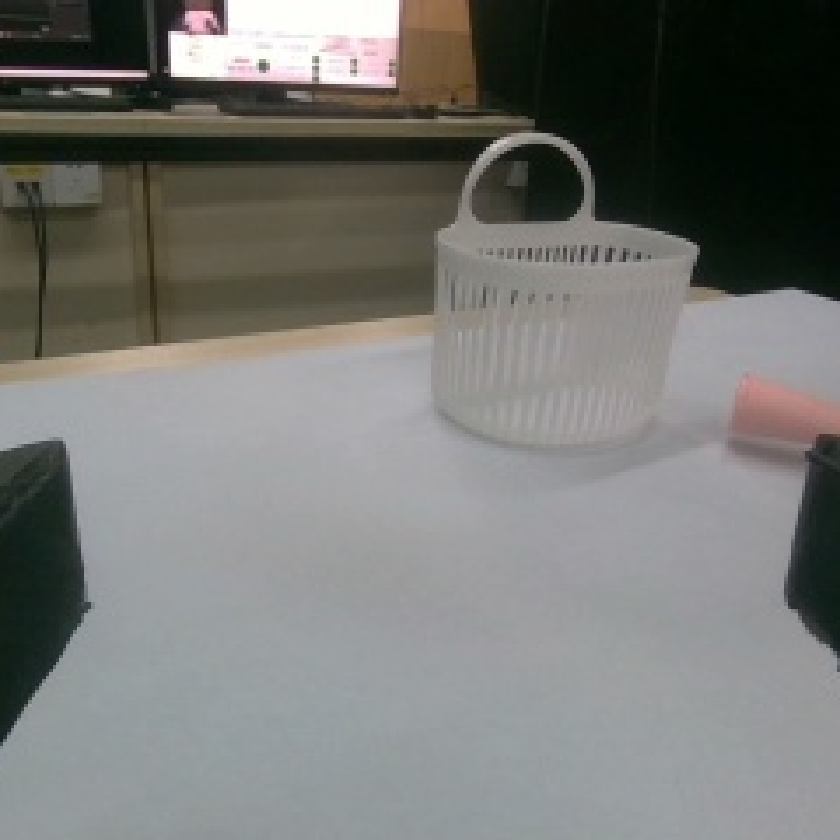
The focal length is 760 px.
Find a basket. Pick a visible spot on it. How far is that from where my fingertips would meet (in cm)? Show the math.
Where the fingertips would meet: at (423, 470), depth ≈ 11.4 cm
Basket: at (561, 292), depth ≈ 33.4 cm
Forward = object depth − fingertip depth = 33.4 − 11.4 = 22.0 cm
Right of the fingertips ≈ 8.0 cm
Down from the fingertips ≈ -6.4 cm
Total distance = √(forward² + right² + down²) = √(22.0² + 8.0² + (-6.4)²) = 24.3 cm
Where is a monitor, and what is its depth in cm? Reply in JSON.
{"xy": [15, 43], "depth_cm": 154.7}
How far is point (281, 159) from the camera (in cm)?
152.8
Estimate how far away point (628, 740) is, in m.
0.215
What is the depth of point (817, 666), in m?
0.244
